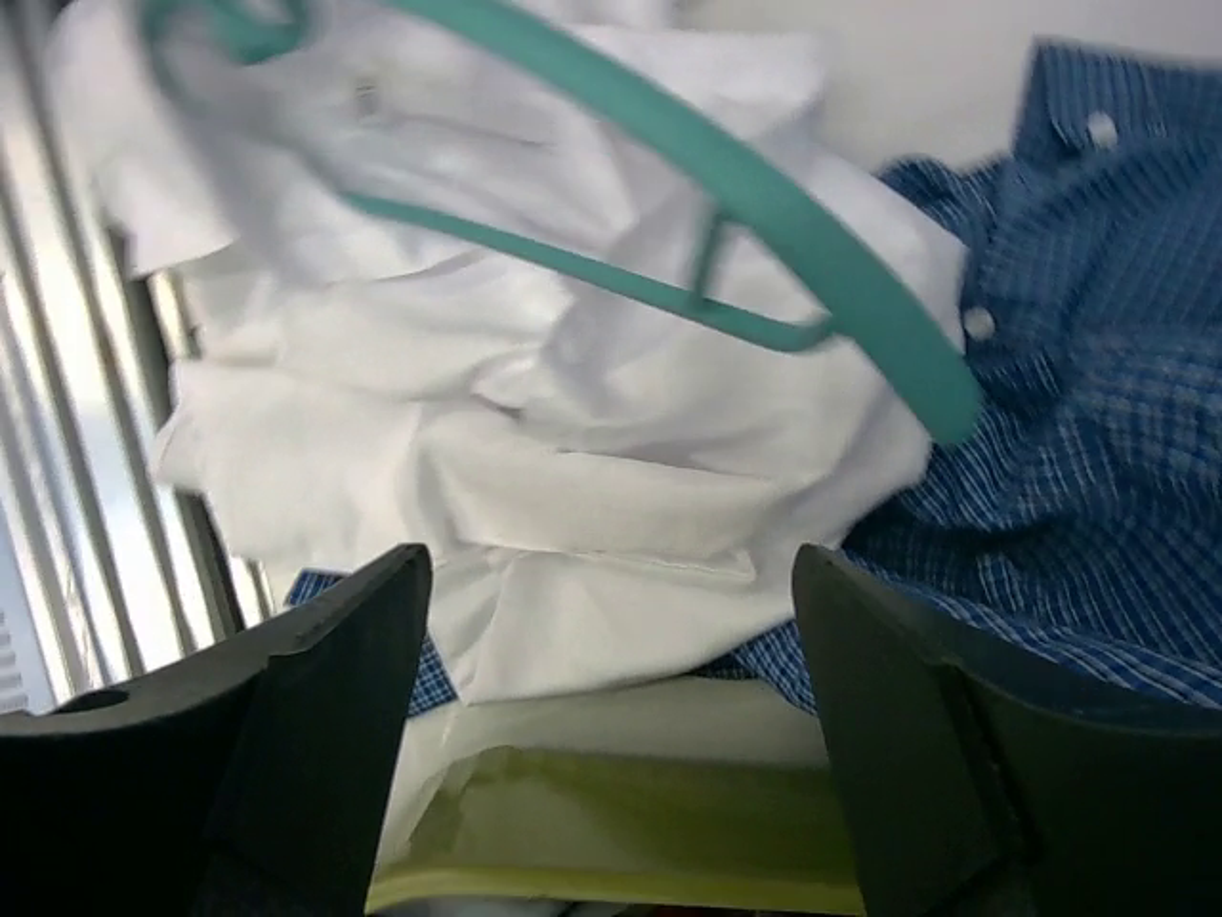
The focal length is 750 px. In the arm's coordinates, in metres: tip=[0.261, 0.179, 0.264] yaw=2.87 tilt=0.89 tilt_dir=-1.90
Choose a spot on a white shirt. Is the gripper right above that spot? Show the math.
White shirt: at (573, 459)
Where the gripper would land: (586, 520)
Error right in the picture ≈ -0.005 m
Error up in the picture ≈ 0.026 m
Picture right, in the arm's axes = (cos(yaw), sin(yaw)) = (cos(2.87), sin(2.87)) = (-0.963, 0.268)
Picture up, in the arm's axes = (-sin(yaw), cos(yaw)) = (-0.268, -0.963)
Move = error right × picture right + error up × picture up = -0.005 × (-0.963, 0.268) + 0.026 × (-0.268, -0.963) = (-0.002, -0.026) m
Goal = tip + move = (0.261, 0.179) + (-0.002, -0.026) = (0.259, 0.153) m
Distance to move = √((-0.002)² + (-0.026)²) = 0.026 m
Lined up (within 0.02 m)? 0.026 ≥ 0.02, so no
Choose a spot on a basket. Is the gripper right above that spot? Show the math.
Basket: at (573, 851)
Where the gripper would land: (586, 520)
Error right in the picture ≈ -0.007 m
Error up in the picture ≈ -0.112 m
Picture right, in the arm's axes = (cos(yaw), sin(yaw)) = (cos(2.87), sin(2.87)) = (-0.963, 0.268)
Picture up, in the arm's axes = (-sin(yaw), cos(yaw)) = (-0.268, -0.963)
Move = error right × picture right + error up × picture up = -0.007 × (-0.963, 0.268) + (-0.112) × (-0.268, -0.963) = (0.037, 0.106) m
Goal = tip + move = (0.261, 0.179) + (0.037, 0.106) = (0.298, 0.285) m
Distance to move = √(0.037² + 0.106²) = 0.112 m
Lined up (within 0.02 m)? 0.112 ≥ 0.02, so no
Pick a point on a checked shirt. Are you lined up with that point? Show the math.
Checked shirt: at (1089, 438)
Where the gripper would land: (586, 520)
Error right in the picture ≈ 0.170 m
Error up in the picture ≈ 0.030 m
Picture right, in the arm's axes = (cos(yaw), sin(yaw)) = (cos(2.87), sin(2.87)) = (-0.963, 0.268)
Picture up, in the arm's axes = (-sin(yaw), cos(yaw)) = (-0.268, -0.963)
Move = error right × picture right + error up × picture up = 0.170 × (-0.963, 0.268) + 0.030 × (-0.268, -0.963) = (-0.172, 0.017) m
Goal = tip + move = (0.261, 0.179) + (-0.172, 0.017) = (0.089, 0.196) m
Distance to move = √((-0.172)² + 0.017²) = 0.173 m
Lined up (within 0.02 m)? 0.173 ≥ 0.02, so no
